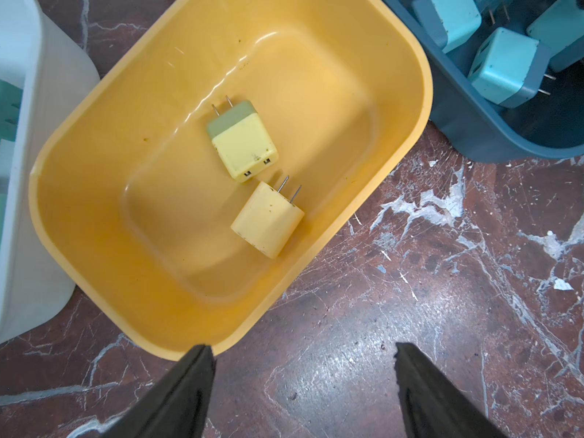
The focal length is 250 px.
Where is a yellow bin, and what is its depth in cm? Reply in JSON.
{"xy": [105, 151], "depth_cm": 17.6}
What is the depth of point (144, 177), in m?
0.21
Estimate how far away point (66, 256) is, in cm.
14.7
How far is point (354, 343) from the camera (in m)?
0.21
